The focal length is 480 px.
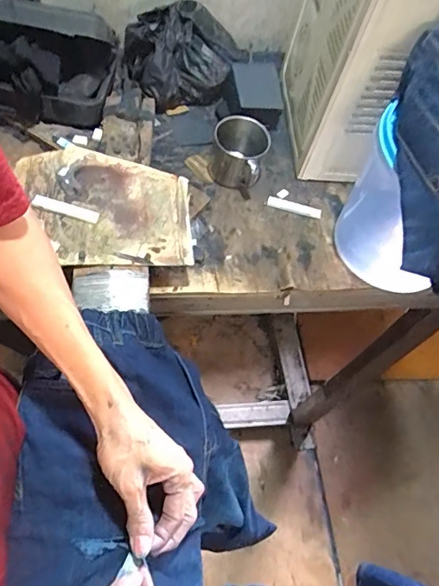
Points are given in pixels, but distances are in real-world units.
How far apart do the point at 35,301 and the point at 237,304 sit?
1.217 feet

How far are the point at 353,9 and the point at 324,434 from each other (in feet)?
3.660

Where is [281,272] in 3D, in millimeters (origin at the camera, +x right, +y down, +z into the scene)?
(85, -27, 719)

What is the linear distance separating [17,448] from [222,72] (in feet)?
2.278

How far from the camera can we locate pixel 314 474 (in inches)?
55.18

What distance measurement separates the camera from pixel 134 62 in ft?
2.695

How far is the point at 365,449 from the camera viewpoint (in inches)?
59.30

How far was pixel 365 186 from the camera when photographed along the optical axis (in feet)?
2.681

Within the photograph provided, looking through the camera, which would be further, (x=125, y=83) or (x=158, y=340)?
(x=125, y=83)

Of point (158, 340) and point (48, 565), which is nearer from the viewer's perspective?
point (48, 565)

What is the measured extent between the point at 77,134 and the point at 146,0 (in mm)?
317

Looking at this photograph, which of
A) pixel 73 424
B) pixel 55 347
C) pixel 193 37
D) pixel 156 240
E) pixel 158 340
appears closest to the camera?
pixel 55 347

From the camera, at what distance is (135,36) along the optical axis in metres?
0.799

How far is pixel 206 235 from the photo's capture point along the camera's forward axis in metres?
0.730

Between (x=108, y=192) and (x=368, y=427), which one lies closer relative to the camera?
(x=108, y=192)

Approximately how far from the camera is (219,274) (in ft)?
2.283

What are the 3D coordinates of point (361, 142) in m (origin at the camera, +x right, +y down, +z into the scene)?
(0.207, -0.224, 0.775)

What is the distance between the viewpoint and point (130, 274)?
610 millimetres

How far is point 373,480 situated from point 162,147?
1.182 metres

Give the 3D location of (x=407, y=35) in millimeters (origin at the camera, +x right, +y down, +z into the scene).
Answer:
(214, -298, 617)

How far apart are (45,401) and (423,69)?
1.804 ft

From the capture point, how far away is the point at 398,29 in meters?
0.616

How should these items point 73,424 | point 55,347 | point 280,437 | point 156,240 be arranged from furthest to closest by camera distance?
1. point 280,437
2. point 156,240
3. point 73,424
4. point 55,347
